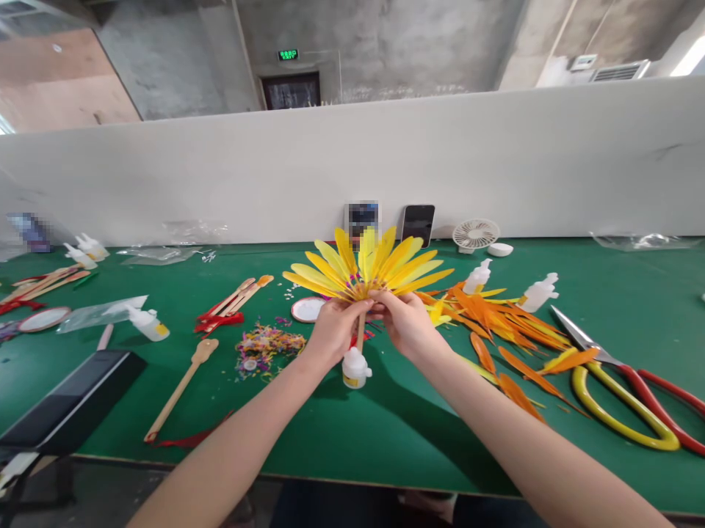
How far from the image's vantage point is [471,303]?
44.1cm

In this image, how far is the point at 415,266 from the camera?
0.950ft

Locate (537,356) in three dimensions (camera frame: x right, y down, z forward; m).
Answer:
(0.251, 0.170, 0.359)

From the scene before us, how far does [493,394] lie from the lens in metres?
0.230

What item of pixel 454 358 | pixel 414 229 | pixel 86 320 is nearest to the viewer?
pixel 454 358

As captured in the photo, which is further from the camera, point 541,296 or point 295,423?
point 541,296

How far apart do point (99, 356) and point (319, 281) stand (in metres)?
0.347

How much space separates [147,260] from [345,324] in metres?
0.698

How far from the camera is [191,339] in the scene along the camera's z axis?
366mm

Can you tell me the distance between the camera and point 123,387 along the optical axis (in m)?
0.280

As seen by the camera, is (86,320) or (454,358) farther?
(86,320)

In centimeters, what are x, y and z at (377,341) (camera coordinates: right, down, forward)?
(3.7, 15.8, 37.2)

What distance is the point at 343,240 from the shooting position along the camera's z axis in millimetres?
271

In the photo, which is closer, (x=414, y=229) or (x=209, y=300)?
(x=209, y=300)

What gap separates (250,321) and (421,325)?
0.298 meters

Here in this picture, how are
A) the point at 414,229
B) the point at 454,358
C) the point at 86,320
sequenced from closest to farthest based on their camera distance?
the point at 454,358 < the point at 86,320 < the point at 414,229

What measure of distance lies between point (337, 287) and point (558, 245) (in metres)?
0.687

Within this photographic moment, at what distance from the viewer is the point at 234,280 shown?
1.770ft

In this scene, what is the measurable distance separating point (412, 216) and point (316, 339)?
0.508m

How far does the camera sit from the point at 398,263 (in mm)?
288

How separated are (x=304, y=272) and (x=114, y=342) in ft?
1.344

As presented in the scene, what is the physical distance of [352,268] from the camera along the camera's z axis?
284 millimetres

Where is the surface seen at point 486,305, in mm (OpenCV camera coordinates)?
(226, 94, 436)
